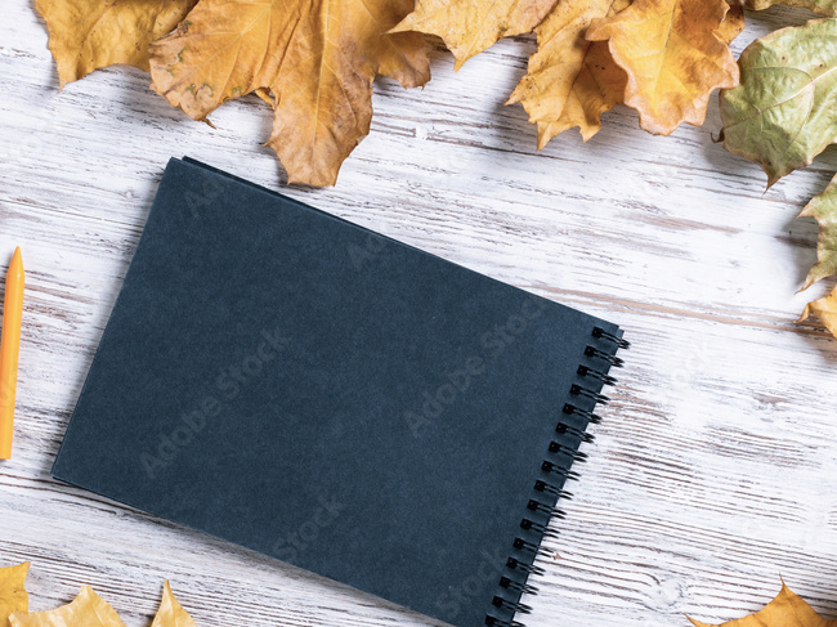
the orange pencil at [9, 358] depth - 39.7 centimeters
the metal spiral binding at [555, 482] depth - 40.2 centimeters
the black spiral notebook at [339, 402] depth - 40.1 centimeters
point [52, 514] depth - 40.6 centimeters
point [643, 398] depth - 41.0 centimeters
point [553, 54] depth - 38.6 centimeters
